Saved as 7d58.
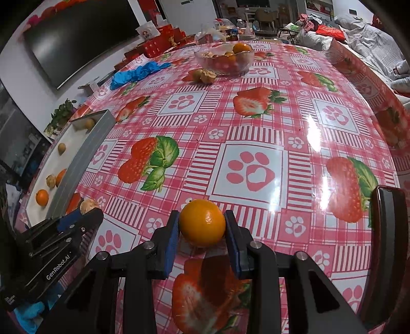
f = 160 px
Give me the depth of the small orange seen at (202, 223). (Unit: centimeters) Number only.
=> 9.5
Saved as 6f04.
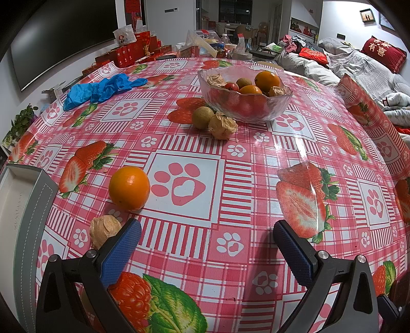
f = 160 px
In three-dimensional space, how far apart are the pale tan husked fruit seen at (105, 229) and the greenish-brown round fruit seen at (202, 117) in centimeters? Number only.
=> 14.3
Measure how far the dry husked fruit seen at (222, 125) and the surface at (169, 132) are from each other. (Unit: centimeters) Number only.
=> 6.5
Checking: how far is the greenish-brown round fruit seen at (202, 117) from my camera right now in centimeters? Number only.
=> 16.5
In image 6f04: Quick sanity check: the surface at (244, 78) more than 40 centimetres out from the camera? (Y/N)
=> N
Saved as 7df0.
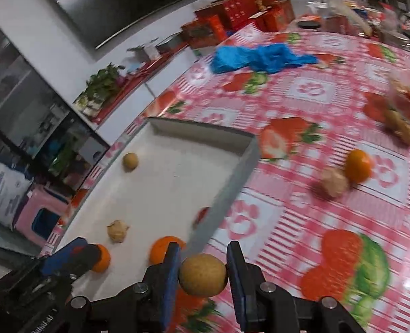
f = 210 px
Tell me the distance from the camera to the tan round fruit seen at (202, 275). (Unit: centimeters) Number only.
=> 8.8
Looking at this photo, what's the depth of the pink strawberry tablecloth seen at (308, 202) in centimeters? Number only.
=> 18.9
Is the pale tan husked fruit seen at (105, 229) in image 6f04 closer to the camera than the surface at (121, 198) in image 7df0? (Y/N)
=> Y
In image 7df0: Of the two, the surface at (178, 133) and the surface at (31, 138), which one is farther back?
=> surface at (31, 138)
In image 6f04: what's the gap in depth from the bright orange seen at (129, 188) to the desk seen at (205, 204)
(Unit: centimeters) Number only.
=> 2.4
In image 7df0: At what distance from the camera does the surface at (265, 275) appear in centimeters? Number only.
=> 16.2
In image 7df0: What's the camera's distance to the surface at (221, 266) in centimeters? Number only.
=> 9.5
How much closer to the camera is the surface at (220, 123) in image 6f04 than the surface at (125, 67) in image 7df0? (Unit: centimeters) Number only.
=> 151.8
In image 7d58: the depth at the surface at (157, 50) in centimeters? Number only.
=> 162.8
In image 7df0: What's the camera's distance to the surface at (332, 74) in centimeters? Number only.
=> 29.7
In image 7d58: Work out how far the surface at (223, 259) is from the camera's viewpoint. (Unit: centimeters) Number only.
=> 11.4
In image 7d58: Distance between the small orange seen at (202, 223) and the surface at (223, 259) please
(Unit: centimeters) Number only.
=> 4.6
